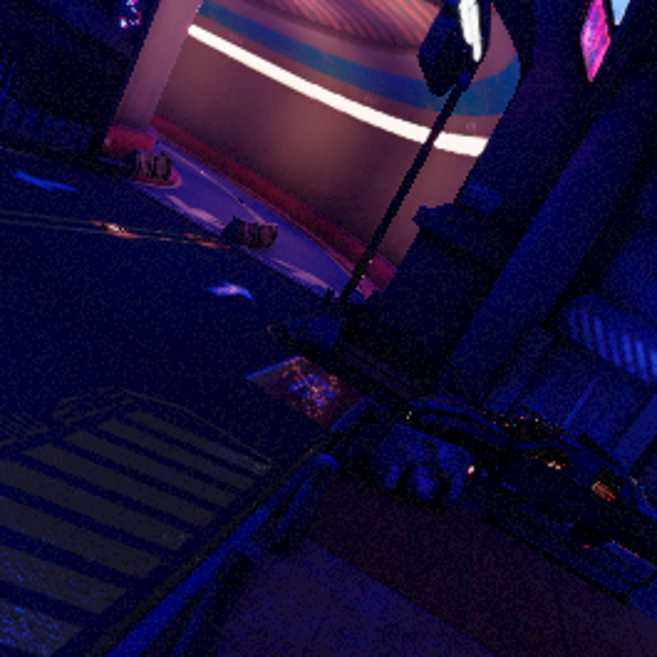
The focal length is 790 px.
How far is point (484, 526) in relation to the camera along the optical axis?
12.3 meters

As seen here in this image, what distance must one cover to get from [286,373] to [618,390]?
30.7 feet

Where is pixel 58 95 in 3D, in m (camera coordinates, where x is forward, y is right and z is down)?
(25.48, -8.22, -6.72)

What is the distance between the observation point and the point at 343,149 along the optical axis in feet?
185

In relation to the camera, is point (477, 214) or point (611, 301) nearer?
point (611, 301)

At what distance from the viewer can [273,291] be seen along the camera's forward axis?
965 inches

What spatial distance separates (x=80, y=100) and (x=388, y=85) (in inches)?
1105

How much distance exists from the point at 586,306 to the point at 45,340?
14.6m

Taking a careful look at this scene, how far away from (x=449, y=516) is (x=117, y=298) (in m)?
7.07

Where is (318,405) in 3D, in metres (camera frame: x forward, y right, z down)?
(14.77, -0.21, 1.52)

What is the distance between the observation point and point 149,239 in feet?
71.4

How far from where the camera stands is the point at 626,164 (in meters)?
21.3

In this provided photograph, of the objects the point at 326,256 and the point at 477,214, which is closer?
the point at 477,214

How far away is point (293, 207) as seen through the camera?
190 ft

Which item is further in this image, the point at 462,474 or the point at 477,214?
the point at 477,214

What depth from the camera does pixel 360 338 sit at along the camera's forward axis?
2345 cm

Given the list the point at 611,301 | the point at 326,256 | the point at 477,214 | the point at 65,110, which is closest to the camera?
the point at 611,301

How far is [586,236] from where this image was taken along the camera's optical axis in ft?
67.6

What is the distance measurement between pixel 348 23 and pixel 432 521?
4663cm

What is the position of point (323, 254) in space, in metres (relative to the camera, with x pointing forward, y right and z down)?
(45.85, -0.38, -3.69)

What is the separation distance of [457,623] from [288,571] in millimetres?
2182

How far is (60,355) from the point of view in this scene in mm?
10347

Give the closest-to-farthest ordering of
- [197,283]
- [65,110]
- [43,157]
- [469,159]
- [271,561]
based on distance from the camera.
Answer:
[271,561] → [197,283] → [43,157] → [65,110] → [469,159]
